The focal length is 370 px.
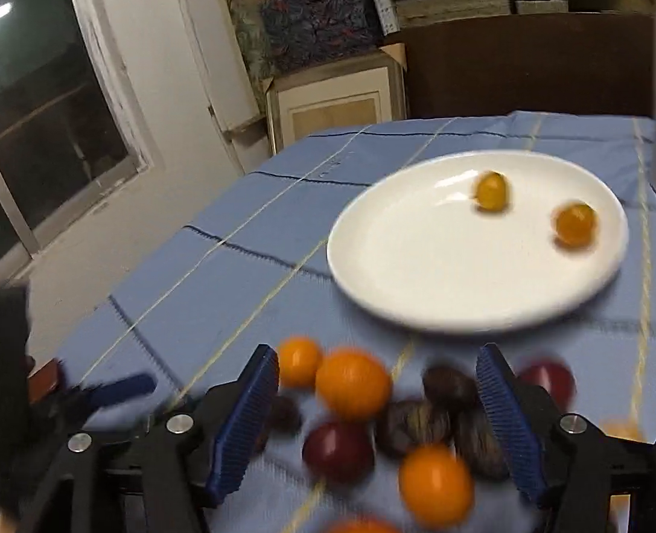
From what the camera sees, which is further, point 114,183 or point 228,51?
point 228,51

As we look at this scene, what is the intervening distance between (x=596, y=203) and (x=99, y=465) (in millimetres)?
361

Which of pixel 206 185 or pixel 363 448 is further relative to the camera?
pixel 206 185

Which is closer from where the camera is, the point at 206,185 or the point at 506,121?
the point at 506,121

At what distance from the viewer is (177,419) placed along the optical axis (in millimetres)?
80

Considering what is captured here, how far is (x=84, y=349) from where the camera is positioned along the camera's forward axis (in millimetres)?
400

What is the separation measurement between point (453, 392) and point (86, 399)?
235 millimetres

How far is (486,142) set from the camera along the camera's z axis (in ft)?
1.55

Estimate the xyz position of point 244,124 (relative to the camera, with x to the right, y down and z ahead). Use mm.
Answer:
(-368, -596, 1480)

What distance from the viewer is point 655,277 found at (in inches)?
8.06

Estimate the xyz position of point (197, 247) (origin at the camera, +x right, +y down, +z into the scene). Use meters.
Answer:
(-0.184, -0.026, 0.501)

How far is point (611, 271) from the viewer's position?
0.19 metres

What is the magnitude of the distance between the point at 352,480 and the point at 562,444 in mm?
145

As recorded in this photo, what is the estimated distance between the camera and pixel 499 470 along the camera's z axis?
150 millimetres

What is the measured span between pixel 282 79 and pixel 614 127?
4.247 ft

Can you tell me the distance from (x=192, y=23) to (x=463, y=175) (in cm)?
136.3

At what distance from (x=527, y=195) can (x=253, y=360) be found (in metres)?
0.33

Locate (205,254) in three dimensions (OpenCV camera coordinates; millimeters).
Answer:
(-164, -15, 477)

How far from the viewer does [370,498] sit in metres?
0.18

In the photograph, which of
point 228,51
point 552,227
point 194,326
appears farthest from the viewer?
point 228,51

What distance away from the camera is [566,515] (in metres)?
0.04

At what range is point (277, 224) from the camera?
476 mm

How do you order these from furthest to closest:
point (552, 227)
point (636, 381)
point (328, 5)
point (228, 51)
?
point (228, 51) → point (328, 5) → point (552, 227) → point (636, 381)
